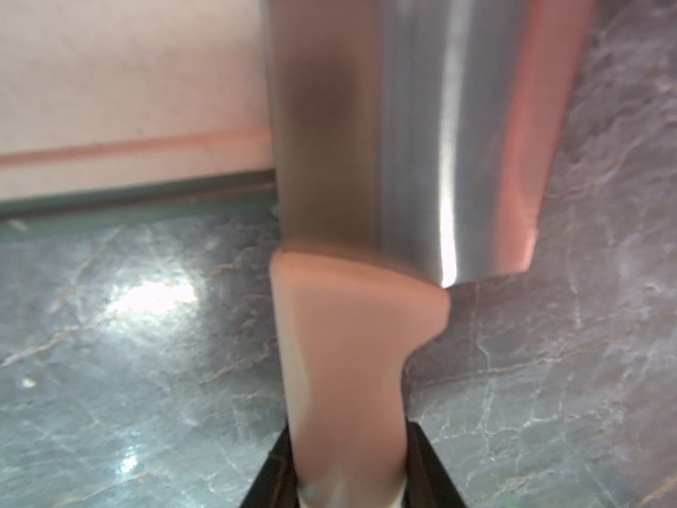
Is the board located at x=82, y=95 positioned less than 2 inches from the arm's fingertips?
Nope

